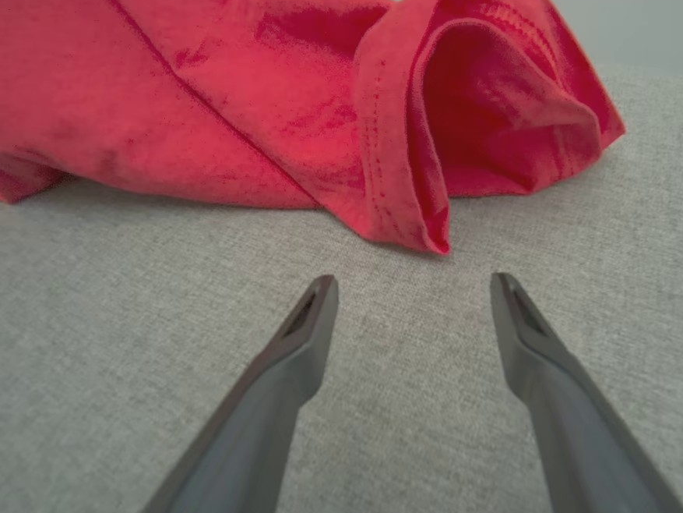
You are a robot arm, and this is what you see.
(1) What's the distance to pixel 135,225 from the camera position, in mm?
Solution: About 183 mm.
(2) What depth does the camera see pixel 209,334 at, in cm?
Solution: About 13.8 cm.
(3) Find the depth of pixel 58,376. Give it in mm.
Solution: About 143 mm.
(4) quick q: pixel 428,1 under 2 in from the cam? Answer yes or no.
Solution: No.
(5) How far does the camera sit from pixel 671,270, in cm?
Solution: About 11.5 cm.
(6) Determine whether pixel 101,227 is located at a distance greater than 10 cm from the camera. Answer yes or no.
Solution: Yes.
